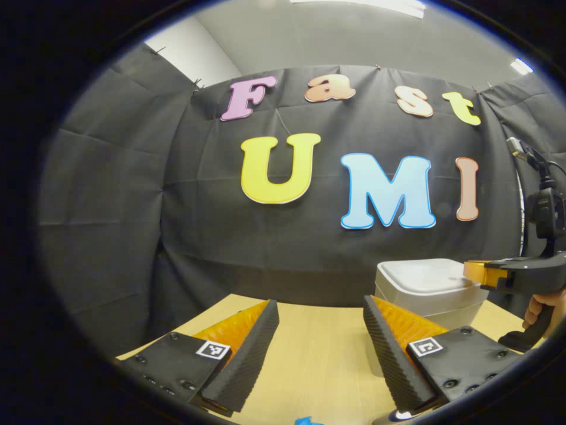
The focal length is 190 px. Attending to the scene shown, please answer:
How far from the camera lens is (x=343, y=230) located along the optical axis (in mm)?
708

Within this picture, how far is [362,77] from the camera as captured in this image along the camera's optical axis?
0.673 meters

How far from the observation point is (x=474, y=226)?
509 millimetres

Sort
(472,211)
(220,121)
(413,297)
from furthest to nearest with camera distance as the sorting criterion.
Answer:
(220,121) → (472,211) → (413,297)

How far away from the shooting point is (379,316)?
0.096 metres

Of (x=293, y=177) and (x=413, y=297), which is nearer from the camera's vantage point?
(x=413, y=297)

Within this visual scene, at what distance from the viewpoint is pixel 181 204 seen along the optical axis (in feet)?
3.100

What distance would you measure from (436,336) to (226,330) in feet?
0.389

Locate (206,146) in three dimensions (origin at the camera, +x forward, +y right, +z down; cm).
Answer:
(92.4, -43.4, -40.8)

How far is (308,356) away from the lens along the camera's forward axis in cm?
39.2

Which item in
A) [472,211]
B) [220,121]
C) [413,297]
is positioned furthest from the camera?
[220,121]

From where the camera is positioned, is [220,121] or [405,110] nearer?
[405,110]

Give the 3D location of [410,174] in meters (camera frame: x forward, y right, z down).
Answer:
(0.609, 0.494, -0.179)

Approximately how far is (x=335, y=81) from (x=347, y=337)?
129.7cm

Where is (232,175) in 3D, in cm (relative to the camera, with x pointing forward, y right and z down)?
(85.9, -24.3, -19.6)

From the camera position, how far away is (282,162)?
79.5cm

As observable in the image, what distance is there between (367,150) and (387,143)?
10.2cm

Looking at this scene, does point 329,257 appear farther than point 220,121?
No

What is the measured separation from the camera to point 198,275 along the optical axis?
92.0 cm

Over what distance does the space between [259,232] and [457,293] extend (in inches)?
29.04

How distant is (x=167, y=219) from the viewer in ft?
3.214

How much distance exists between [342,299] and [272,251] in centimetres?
39.3

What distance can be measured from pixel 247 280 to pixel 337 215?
0.540 m
